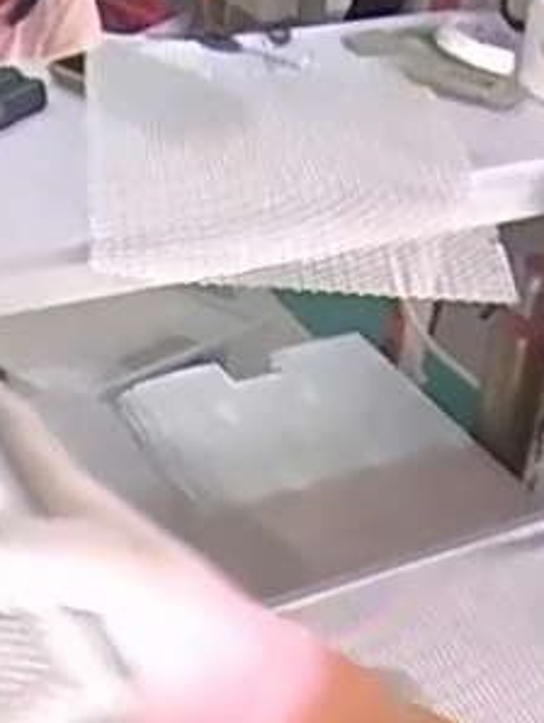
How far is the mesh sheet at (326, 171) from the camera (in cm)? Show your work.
Endpoints: (87, 206), (495, 228)
True size ≈ 30.1 cm
Size in the image = sqrt((495 - 87)^2 + (228 - 206)^2) = 409 px
Focal length ≈ 1350 px
Depth = focal length * true size / size in the image = 1350 * 30.1 / 409 = 99.4 cm
